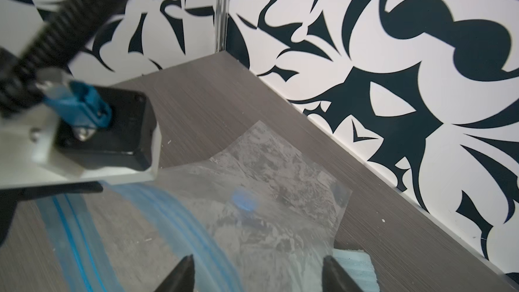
distance, fingertips to the bag at (264, 173):
37.0 cm
